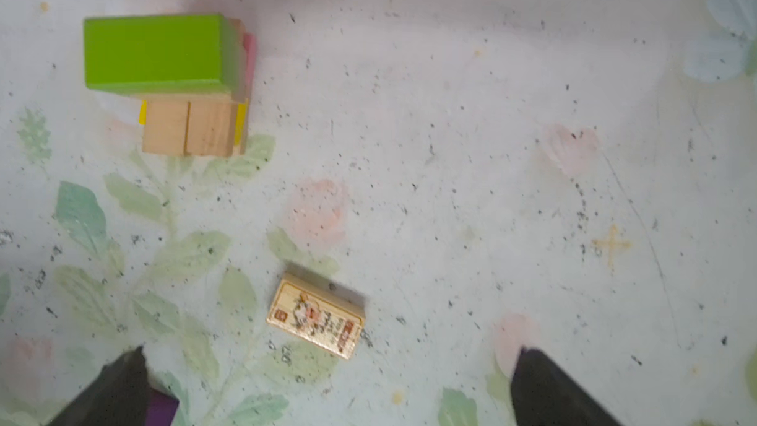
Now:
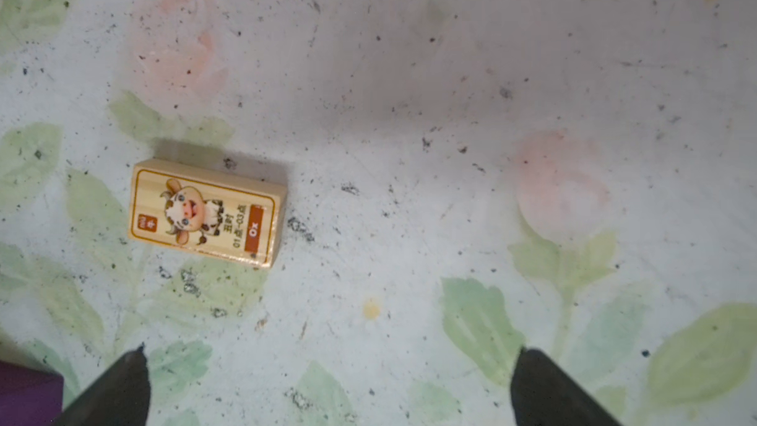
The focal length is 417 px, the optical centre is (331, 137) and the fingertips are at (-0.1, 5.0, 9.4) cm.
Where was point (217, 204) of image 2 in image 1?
[327, 314]
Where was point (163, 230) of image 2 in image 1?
[289, 322]
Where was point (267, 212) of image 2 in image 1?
[356, 326]
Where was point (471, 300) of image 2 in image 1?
[457, 404]
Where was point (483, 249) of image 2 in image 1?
[470, 374]
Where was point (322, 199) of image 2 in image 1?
[382, 322]
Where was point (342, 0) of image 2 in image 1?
[421, 212]
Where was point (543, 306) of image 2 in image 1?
[498, 417]
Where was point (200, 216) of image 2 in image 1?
[314, 319]
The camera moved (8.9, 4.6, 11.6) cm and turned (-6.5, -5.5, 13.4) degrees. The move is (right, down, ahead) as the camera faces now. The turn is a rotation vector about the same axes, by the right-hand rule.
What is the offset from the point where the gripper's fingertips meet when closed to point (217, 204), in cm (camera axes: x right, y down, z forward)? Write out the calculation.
Same point in image 1: (327, 314)
Lens distortion: small
Corrected for the turn = (327, 314) rotated by (6.5, 5.5, -13.4) degrees = (401, 254)
Parallax in x = 401 - 217 = 184 px
Pixels from centre = 401 - 331 = 70 px
Depth = (focal length * move right - pixels from centre * move ahead) / parallax = (417 * 8.9 - 70 * 11.6) / 184 = (3711.3 - 812) / 184 = 2899.3 / 184 = 15.8 cm
Right of the camera = (x - centre x) * depth / focal length = (217 - 331) * 15.8 / 417 = -4.3 cm
Down from the camera = (y - centre y) * depth / focal length = (204 - 137) * 15.8 / 417 = 2.5 cm
Offset = (right, down, depth) - fingertips = (-4.3, 2.5, 15.8) - (-0.1, 5.0, 9.4) = (-4.2, -2.5, 6.4) cm
Would the fingertips close on that exact spot? no
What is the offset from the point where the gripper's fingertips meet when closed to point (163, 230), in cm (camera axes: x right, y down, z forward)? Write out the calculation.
Same point in image 1: (289, 322)
Lens distortion: small
Corrected for the turn = (289, 322) rotated by (6.5, 5.5, -13.4) degrees = (366, 268)
Parallax in x = 366 - 163 = 203 px
Pixels from centre = 366 - 331 = 35 px
Depth = (focal length * move right - pixels from centre * move ahead) / parallax = (417 * 8.9 - 35 * 11.6) / 203 = (3711.3 - 406) / 203 = 3305.3 / 203 = 16.3 cm
Right of the camera: about -6.5 cm
Down from the camera: about 3.4 cm
Offset = (right, down, depth) - fingertips = (-6.5, 3.4, 16.3) - (-0.1, 5.0, 9.4) = (-6.4, -1.6, 6.9) cm
Would the fingertips close on that exact spot? no
